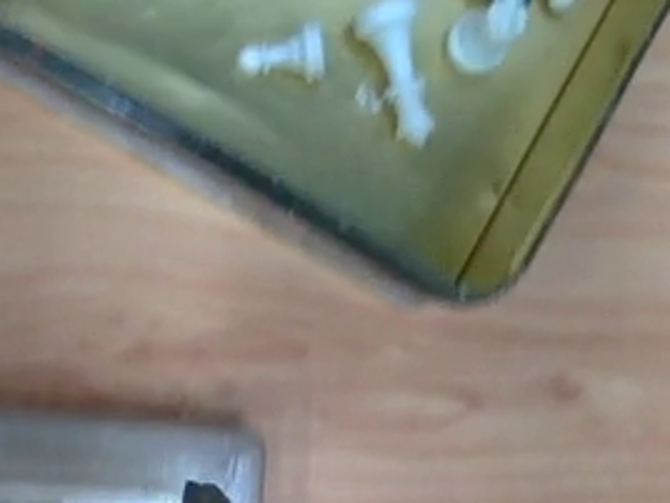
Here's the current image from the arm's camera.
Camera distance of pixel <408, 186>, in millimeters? 330 millimeters
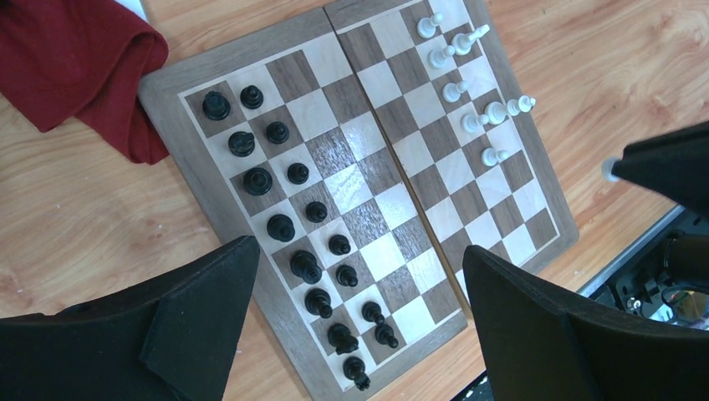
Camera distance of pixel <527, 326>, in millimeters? 91 millimeters
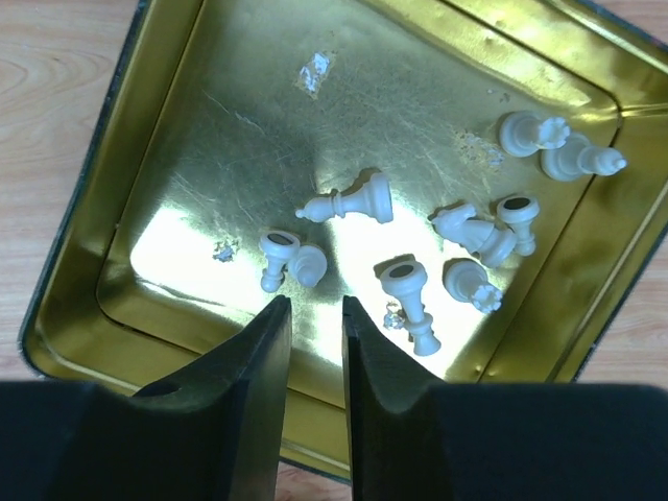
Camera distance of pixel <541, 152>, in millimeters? 181 millimeters
